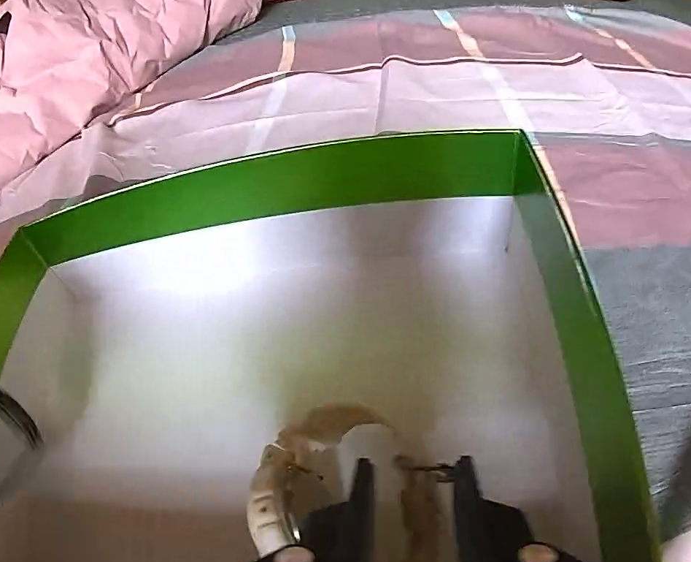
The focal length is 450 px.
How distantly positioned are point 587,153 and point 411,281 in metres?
0.168

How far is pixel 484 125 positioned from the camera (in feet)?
1.017

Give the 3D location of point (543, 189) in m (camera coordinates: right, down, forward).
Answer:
(0.068, -0.034, 0.146)

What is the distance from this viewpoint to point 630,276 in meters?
0.196

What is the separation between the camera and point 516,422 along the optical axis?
0.161 m

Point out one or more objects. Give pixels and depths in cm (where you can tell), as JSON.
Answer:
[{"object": "white watch", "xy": [292, 487]}, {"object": "green box", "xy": [599, 348], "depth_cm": 10.3}]

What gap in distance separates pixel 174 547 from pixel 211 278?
0.139 metres

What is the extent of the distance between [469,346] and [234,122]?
30.9 cm

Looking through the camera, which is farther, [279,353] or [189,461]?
[279,353]

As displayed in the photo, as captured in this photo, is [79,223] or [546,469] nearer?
[546,469]

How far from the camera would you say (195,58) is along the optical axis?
0.575m

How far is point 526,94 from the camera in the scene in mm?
339

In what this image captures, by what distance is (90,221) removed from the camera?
0.213 meters

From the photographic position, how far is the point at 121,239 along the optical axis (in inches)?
8.77

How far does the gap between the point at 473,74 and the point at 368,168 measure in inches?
10.18

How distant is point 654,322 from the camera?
176 mm

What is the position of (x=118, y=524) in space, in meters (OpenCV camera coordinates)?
(-0.108, 0.102, 0.163)

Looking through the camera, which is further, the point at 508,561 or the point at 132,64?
the point at 132,64
